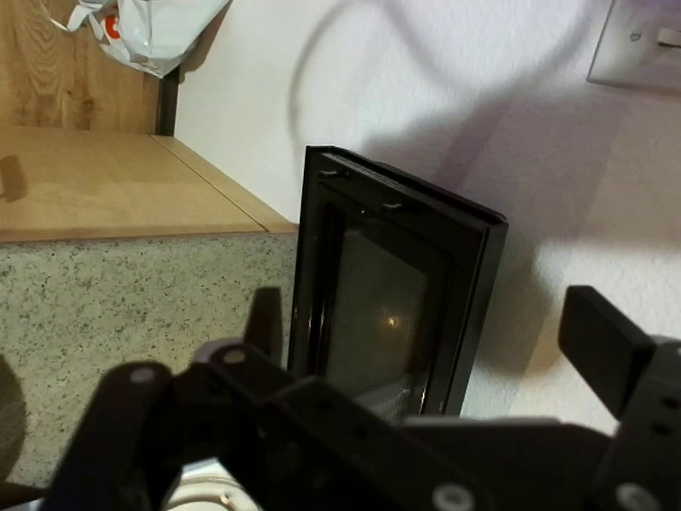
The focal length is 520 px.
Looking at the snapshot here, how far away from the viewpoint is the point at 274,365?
112mm

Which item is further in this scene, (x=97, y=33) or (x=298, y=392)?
(x=97, y=33)

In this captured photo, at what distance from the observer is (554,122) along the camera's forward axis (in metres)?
0.448

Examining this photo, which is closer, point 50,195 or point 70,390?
point 70,390

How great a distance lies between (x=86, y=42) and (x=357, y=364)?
1.031 meters

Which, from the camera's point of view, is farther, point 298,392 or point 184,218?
point 184,218

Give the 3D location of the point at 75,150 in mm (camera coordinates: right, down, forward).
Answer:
(-520, -207, 1009)

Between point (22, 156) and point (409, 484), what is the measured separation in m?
1.018

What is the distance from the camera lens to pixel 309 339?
666 mm

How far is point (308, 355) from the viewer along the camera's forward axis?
26.61 inches

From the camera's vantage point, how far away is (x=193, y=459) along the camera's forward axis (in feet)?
0.375

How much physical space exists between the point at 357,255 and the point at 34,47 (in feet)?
3.246

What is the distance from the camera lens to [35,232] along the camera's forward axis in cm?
60.0

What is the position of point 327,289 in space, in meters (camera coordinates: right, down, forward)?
(-0.016, 0.041, 0.632)

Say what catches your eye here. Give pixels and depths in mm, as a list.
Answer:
- door (460,270): 433 mm
- wall (635,284): 398 mm

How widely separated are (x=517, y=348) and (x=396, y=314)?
0.121m

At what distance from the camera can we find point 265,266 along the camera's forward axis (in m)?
0.646

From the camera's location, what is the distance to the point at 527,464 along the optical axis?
0.087m
